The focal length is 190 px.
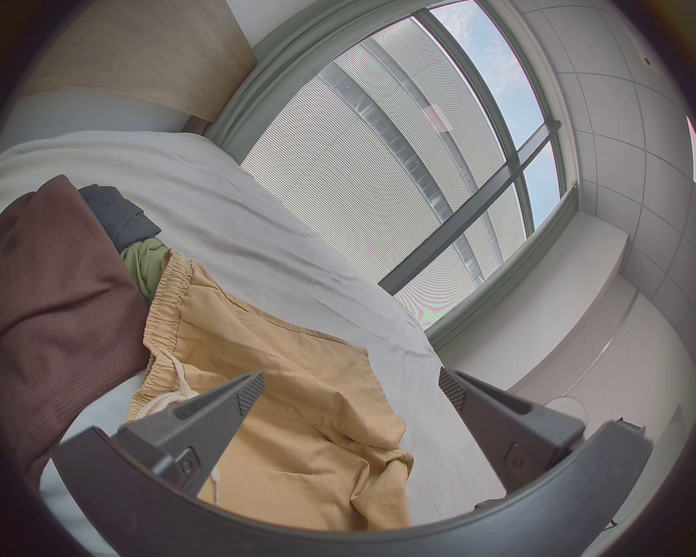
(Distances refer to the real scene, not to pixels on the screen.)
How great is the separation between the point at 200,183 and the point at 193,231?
0.244 metres

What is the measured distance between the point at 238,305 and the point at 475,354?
84.07 inches

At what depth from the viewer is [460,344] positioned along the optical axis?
5.801ft

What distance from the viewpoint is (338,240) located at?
1.257 m

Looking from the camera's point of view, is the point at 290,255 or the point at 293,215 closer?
the point at 290,255

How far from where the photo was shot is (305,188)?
1.025m

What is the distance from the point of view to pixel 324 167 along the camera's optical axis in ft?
3.215

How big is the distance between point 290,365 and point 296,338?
152 mm

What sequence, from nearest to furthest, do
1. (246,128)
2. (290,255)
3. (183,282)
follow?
(183,282)
(290,255)
(246,128)

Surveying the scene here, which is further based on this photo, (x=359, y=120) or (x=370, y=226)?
(x=370, y=226)

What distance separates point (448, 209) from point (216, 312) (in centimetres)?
154.0

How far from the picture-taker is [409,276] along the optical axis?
1.444 meters

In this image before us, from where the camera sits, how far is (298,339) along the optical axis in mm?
337

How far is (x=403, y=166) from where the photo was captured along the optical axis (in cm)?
104.8

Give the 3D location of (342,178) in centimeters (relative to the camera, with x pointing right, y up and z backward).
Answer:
(-3.0, 60.7, -103.6)

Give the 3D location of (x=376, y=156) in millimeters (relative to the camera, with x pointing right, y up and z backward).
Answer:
(173, 739, -990)

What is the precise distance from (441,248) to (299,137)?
1.209 metres

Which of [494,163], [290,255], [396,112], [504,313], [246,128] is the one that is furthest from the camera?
[504,313]

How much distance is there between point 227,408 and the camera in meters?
0.056

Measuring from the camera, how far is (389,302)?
122.7 cm

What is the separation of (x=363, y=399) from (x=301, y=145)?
115.9 centimetres

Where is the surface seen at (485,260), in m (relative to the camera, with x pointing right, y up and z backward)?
(1.273, 0.182, -1.492)

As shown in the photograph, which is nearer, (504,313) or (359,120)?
(359,120)
